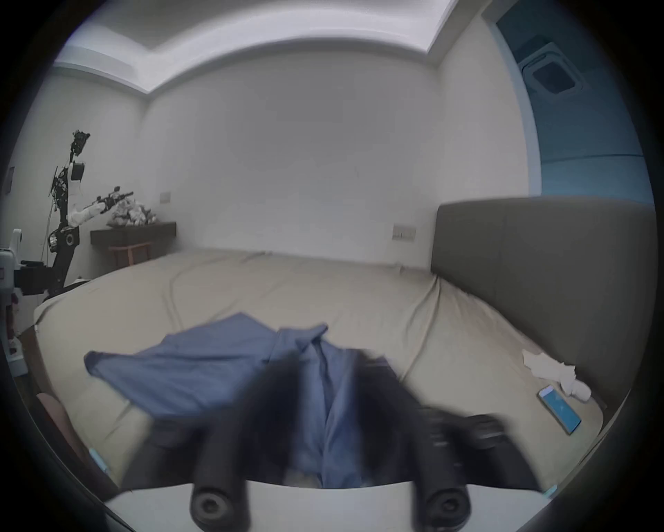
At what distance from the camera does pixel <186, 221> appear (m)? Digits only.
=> 1.43
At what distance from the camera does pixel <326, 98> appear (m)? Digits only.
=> 1.15
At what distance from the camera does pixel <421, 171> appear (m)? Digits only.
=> 1.25
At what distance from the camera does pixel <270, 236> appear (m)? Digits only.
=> 1.43
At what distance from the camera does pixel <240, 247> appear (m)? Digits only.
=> 1.46
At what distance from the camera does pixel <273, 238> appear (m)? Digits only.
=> 1.43
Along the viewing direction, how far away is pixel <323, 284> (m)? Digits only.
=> 0.89
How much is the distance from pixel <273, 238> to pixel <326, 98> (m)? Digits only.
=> 1.17
